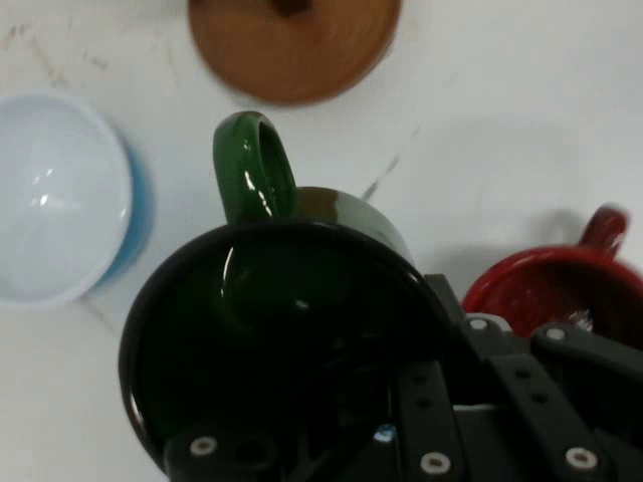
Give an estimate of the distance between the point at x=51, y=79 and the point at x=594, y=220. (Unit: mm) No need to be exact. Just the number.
379

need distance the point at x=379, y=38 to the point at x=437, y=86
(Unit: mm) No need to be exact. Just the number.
48

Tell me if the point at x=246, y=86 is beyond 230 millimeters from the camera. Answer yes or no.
Yes.

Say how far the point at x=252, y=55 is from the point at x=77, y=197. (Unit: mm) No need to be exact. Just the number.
154

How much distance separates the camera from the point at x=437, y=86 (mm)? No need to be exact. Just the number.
386

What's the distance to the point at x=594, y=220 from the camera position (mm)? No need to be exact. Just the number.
321

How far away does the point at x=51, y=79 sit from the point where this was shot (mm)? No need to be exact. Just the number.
449

